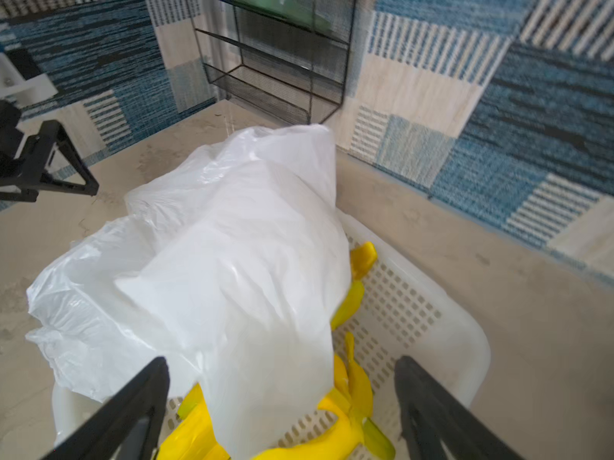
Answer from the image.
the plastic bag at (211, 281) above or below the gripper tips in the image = Above
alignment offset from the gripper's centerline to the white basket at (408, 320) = Right: 16.5 cm, down: 16.9 cm
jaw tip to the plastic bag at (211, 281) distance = 10.0 cm
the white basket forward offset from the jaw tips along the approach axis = 19.6 cm
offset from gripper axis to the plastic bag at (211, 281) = Left: 5.1 cm, down: 2.4 cm
